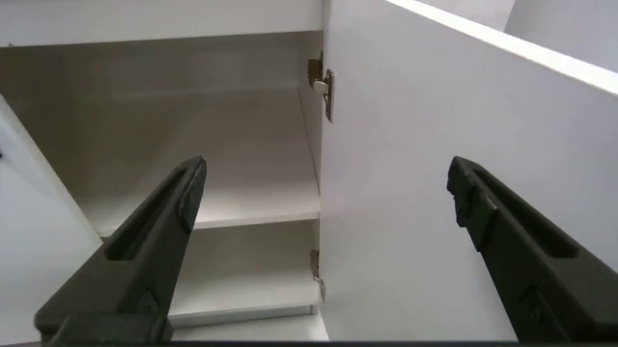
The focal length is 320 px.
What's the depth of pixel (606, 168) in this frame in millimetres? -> 95mm from the camera.
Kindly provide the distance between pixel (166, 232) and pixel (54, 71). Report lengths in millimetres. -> roughly 887mm
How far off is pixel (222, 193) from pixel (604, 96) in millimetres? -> Close to 519mm.
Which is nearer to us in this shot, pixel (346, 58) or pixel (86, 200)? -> Pixel (346, 58) sits closer.
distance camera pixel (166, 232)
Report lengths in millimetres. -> 88mm, roughly.
